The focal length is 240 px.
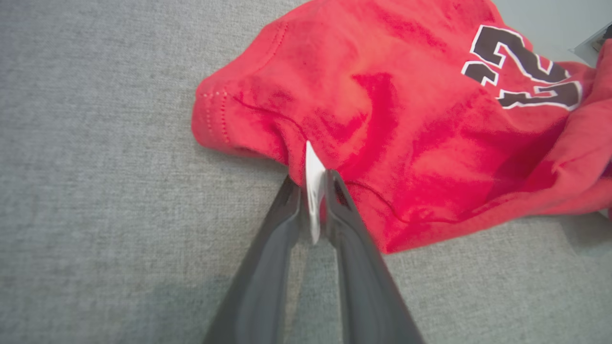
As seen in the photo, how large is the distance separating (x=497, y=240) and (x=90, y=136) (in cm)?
19.8

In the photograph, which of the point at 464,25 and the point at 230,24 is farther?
the point at 464,25

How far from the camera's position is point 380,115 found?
0.12 meters

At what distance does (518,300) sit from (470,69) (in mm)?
150

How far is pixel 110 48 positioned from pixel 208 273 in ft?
0.37

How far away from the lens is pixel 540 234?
0.13 meters

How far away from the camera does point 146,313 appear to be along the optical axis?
2.86 inches

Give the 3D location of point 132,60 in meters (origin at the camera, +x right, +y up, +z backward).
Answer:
(-0.081, 0.049, -0.106)

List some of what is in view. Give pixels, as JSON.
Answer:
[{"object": "small white label", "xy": [312, 190]}]

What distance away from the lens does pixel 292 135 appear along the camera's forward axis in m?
0.10

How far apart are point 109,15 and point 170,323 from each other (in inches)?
5.73

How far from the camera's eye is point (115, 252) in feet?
0.25

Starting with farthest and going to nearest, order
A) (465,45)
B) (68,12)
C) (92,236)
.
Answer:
(465,45) → (68,12) → (92,236)

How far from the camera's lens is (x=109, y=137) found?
0.09m

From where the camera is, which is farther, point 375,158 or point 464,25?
point 464,25

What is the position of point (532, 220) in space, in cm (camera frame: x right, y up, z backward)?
(13.8, -3.4, -13.6)

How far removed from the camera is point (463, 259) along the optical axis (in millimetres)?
112

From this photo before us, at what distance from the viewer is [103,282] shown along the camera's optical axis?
0.07m
